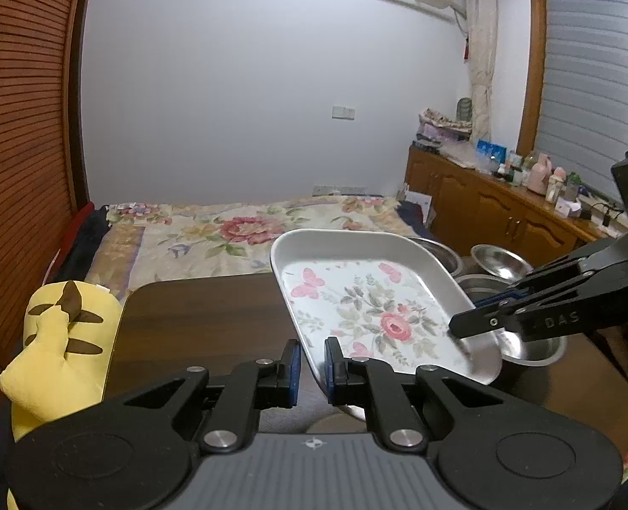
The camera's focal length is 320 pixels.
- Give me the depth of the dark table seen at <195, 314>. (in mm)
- approximately 374 mm
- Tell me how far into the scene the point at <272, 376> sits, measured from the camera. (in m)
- approximately 0.103 m
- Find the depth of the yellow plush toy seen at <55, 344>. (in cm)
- approximately 34.2 cm
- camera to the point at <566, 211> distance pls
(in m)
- approximately 1.170 m
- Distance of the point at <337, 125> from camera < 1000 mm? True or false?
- false
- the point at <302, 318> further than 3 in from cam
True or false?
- true
